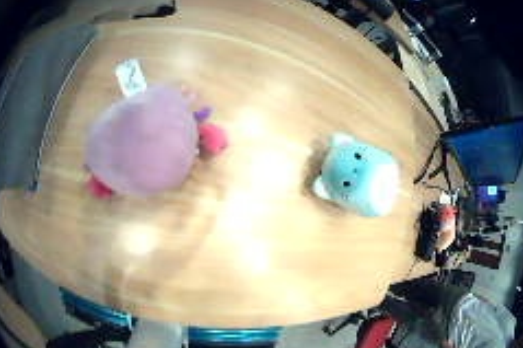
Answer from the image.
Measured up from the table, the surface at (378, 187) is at 9cm.
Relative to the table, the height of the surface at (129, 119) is 9cm.
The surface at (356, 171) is 7cm above the table.
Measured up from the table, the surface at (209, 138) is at 4cm.
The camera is 22cm above the table.
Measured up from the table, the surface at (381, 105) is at 0cm.
